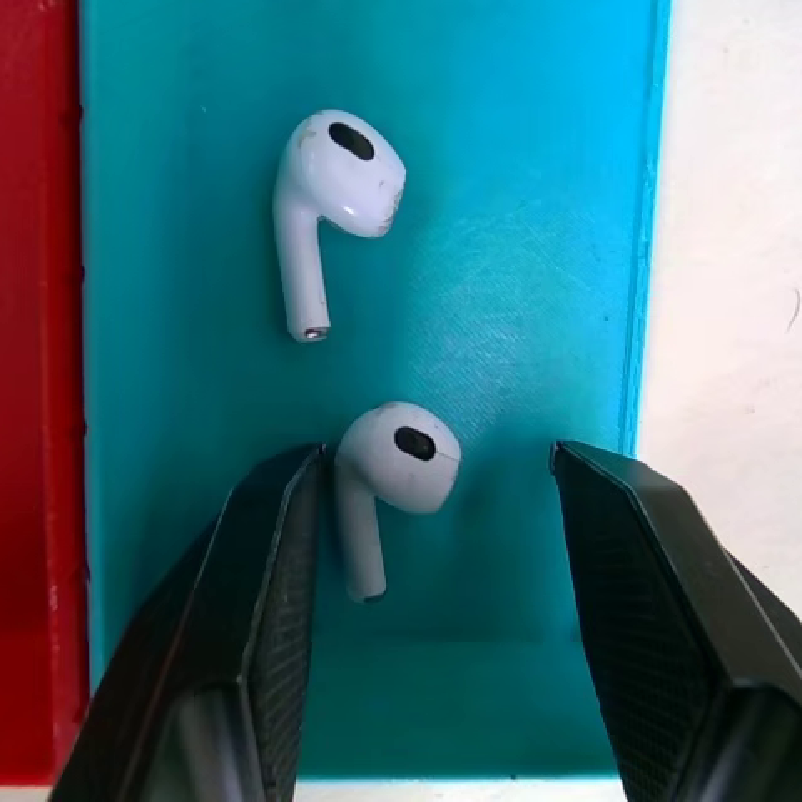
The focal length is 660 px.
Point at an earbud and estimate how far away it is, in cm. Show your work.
Position in the image: (340, 176)
Opposite edges: (290, 332), (360, 119)
Span in the image = sqrt((360 - 290)**2 + (332 - 119)**2) = 224 px
Actual span ~ 3.0 cm
Depth = focal length * actual span / span in the image = 660 * 3.0 / 224 = 8.8 cm
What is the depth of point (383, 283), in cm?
9.9
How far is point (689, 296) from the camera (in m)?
0.110
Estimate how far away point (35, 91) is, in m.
0.082
